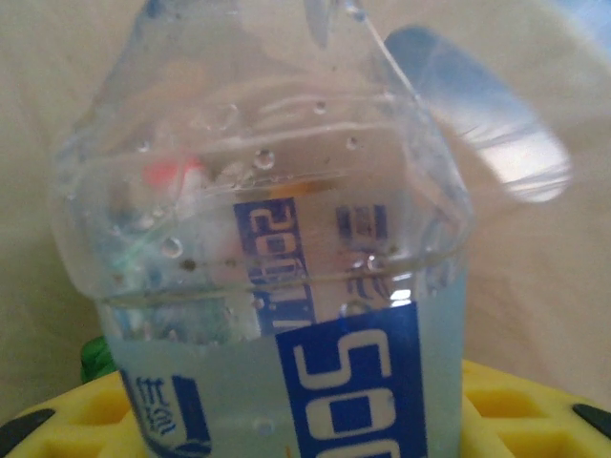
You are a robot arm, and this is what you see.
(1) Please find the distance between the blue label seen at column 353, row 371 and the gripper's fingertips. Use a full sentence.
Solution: Measured at the fingertips, my distance to the blue label seen at column 353, row 371 is 1.9 in.
